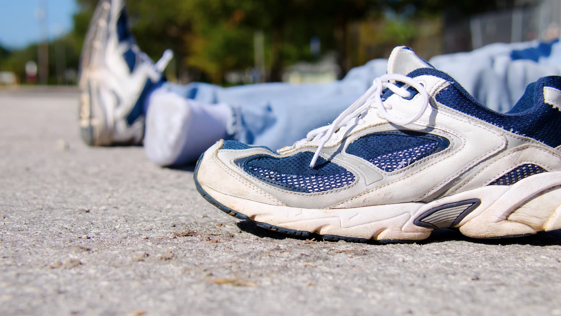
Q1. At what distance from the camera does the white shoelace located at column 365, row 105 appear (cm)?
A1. 47.4 centimeters

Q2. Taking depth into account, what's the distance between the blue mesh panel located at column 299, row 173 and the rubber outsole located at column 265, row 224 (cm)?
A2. 4.6 centimeters

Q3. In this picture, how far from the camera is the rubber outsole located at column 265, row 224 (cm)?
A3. 45.4 centimeters

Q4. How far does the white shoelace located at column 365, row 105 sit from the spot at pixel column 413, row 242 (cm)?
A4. 11.0 centimeters

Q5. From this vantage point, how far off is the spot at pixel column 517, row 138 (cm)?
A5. 43.9 centimeters

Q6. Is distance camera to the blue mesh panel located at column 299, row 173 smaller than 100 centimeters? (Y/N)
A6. Y

